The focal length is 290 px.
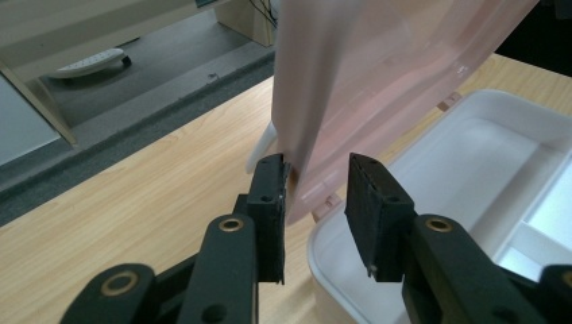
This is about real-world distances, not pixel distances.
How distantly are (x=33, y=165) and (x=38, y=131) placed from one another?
0.146 metres

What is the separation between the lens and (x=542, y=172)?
21.8 centimetres

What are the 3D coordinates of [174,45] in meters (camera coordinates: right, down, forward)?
(-0.701, -0.734, 1.829)

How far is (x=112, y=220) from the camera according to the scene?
340 millimetres

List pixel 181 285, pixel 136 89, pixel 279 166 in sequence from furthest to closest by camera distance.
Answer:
pixel 136 89, pixel 279 166, pixel 181 285

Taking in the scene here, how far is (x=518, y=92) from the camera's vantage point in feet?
1.408

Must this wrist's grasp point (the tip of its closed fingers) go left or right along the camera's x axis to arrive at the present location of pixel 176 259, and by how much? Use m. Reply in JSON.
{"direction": "left", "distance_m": 0.124}

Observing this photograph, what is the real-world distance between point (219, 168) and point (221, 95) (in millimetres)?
1157

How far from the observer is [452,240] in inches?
2.51

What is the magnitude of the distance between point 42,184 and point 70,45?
0.567 meters

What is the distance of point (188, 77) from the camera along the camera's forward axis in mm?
1581

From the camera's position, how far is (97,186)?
0.375m

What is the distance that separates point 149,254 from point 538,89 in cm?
57.1

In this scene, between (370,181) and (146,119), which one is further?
(146,119)

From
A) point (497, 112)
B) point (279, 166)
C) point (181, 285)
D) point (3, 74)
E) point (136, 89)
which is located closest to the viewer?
point (181, 285)

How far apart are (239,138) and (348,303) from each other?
30.7cm

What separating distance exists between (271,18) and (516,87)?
1.456 m

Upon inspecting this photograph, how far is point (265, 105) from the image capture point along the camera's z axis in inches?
17.91

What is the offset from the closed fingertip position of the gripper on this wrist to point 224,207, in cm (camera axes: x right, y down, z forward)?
(-8.1, 4.5, 22.7)

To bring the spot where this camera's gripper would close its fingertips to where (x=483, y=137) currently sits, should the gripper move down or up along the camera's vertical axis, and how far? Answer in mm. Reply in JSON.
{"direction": "up", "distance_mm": 29}

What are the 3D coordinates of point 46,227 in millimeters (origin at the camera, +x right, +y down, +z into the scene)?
(-282, 77, 341)

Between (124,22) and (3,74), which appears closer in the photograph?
(3,74)

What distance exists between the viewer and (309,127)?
0.096m

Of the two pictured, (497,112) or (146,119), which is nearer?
(497,112)

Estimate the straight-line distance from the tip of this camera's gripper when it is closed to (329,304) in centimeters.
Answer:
8.7

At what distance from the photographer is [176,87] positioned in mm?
1534

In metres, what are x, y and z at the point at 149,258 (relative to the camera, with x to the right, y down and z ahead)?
(-0.144, 0.101, 0.306)
